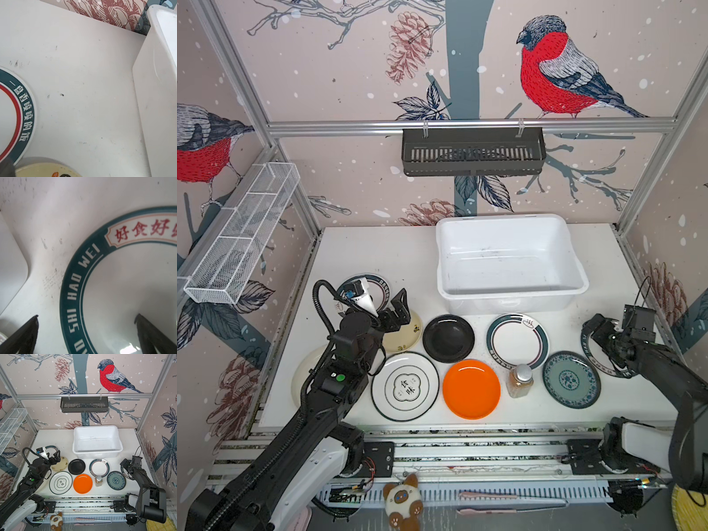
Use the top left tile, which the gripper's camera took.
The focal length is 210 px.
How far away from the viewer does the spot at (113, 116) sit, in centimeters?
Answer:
Approx. 38.5 centimeters
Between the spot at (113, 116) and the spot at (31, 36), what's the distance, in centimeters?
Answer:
Approx. 22.9 centimeters
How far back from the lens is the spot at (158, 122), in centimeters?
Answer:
Approx. 31.3 centimeters
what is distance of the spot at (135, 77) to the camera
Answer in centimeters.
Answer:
Approx. 43.3 centimeters
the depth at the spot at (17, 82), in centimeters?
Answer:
Approx. 35.5 centimeters
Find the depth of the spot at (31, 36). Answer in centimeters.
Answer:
Approx. 44.4 centimeters
